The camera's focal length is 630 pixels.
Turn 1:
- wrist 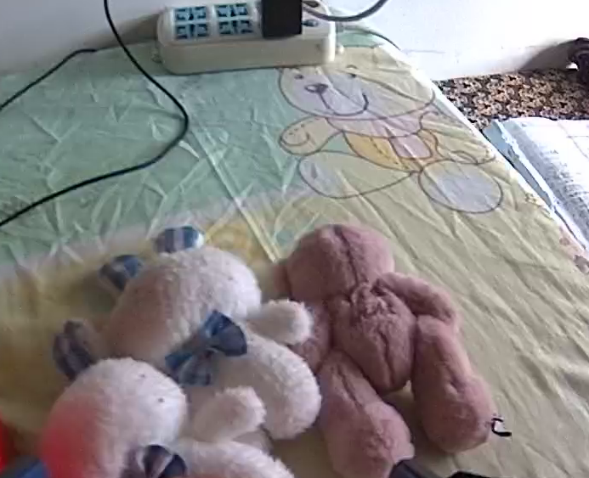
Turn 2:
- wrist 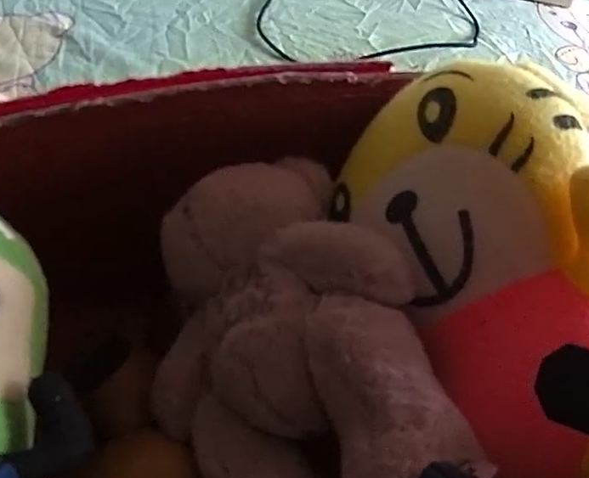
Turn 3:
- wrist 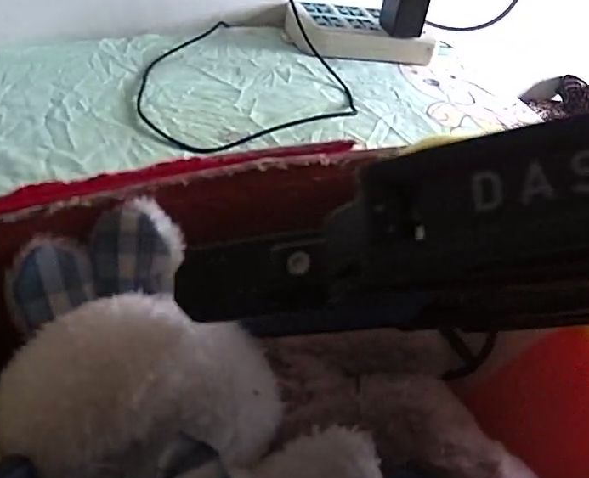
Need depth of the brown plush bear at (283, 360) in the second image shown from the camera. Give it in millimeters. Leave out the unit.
181
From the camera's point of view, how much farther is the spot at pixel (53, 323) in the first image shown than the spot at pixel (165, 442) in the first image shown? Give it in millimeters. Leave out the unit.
107
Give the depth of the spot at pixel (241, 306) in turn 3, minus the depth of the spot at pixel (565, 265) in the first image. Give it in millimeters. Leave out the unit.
-287
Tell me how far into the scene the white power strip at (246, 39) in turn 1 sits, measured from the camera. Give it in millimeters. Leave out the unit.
562
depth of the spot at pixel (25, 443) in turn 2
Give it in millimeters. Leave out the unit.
154
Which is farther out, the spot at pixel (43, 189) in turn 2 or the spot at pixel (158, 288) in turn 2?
spot at pixel (158, 288) in turn 2
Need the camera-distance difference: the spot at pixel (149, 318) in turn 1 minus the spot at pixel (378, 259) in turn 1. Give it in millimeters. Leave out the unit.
-54
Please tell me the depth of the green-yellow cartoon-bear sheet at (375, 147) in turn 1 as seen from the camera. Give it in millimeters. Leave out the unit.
504
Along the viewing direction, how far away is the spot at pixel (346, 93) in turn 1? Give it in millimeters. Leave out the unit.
556
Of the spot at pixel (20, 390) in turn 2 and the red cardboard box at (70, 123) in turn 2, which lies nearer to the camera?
spot at pixel (20, 390) in turn 2
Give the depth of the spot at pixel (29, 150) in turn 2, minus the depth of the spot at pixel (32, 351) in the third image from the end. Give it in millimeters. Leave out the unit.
-128
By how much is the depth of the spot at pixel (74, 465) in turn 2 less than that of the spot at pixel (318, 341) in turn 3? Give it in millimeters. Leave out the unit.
38
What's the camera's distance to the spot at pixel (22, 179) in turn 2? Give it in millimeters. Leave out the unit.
225
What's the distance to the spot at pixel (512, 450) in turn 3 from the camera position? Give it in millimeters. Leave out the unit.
178
